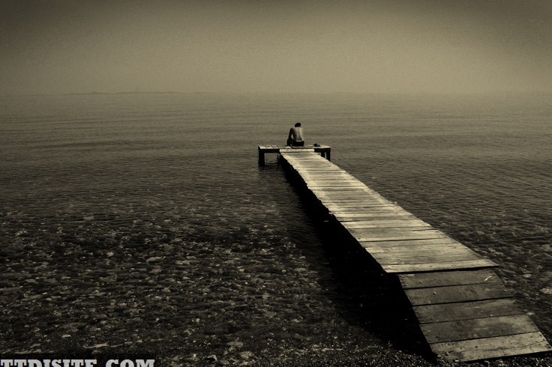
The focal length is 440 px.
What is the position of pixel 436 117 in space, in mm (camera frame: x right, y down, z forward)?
(27997, -11422, 75952)

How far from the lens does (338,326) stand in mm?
8997

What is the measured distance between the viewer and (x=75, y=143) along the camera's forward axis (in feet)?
129

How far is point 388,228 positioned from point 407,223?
74cm

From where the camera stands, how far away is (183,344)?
8.39m

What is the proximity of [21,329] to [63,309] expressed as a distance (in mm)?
918

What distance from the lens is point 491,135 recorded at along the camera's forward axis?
47790mm

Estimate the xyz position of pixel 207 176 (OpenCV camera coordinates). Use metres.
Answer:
(-3.91, -0.41, 24.86)

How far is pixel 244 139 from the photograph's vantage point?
143ft

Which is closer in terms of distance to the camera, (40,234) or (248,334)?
(248,334)

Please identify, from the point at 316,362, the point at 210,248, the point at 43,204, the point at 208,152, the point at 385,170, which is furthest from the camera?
the point at 208,152

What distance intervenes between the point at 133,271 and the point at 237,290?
312 cm

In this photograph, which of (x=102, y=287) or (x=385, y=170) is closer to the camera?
(x=102, y=287)

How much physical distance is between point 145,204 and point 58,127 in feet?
146

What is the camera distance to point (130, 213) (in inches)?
679

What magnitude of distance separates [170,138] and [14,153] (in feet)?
47.9

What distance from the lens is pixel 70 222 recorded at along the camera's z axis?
16022 mm

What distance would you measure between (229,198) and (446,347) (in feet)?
43.7

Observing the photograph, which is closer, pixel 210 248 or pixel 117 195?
pixel 210 248

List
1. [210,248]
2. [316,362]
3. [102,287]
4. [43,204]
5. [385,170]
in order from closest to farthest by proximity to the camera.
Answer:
[316,362] → [102,287] → [210,248] → [43,204] → [385,170]

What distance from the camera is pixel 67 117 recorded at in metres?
74.7

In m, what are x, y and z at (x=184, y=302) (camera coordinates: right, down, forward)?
(-2.09, 2.74, 10.01)

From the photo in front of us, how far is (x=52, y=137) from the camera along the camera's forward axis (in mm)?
44667
